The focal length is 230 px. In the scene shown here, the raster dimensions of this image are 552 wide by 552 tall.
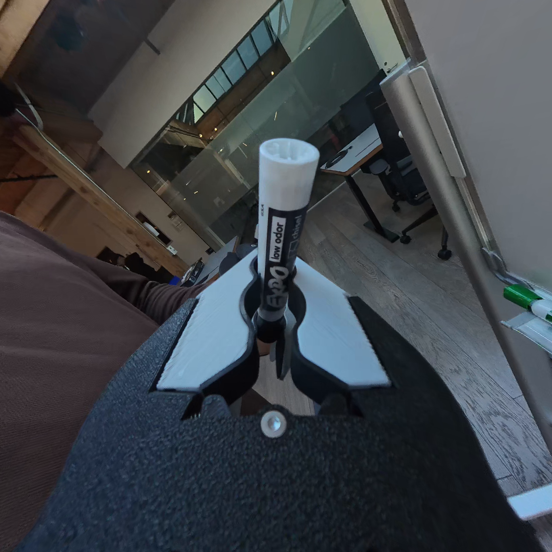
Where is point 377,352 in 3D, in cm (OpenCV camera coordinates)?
(3.2, 2.4, 7.3)

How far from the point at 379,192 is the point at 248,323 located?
312.5 cm

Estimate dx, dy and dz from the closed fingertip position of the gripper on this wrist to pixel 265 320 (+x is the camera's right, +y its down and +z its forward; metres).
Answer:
(-0.006, 0.042, -0.010)

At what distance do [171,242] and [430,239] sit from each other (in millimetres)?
4442

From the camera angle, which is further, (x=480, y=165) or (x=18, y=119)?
(x=18, y=119)

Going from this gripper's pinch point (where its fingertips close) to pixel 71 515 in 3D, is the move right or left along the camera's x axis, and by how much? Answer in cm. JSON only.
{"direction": "left", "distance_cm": 3.6}

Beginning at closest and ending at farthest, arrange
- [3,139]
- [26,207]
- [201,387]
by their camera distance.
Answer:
[201,387]
[3,139]
[26,207]

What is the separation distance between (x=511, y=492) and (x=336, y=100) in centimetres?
422.8

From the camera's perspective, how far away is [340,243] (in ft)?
8.23

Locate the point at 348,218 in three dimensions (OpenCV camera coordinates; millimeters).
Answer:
(893, -706, 2838)

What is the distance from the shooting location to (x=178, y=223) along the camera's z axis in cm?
456.6

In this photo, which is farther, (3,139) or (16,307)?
(3,139)

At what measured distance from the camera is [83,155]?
3.69 meters

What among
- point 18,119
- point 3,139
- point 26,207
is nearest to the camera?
point 18,119

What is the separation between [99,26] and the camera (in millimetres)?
2637

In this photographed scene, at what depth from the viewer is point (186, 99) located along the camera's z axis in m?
3.31

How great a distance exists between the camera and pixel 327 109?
3.46 meters

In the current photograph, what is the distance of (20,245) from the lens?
0.25m

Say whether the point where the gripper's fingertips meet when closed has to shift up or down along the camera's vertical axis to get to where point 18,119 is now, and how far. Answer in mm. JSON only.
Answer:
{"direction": "up", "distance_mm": 1511}

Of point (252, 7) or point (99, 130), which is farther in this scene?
point (99, 130)

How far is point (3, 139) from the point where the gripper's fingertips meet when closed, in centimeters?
442.4

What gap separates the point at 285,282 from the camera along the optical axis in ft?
0.38

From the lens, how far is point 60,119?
282.2 cm

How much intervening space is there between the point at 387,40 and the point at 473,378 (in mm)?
3910

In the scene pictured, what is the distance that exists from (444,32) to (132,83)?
4.48m

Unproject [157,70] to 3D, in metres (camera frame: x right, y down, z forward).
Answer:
(-1.621, -2.801, 3.157)

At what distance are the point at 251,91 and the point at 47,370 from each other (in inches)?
168.91
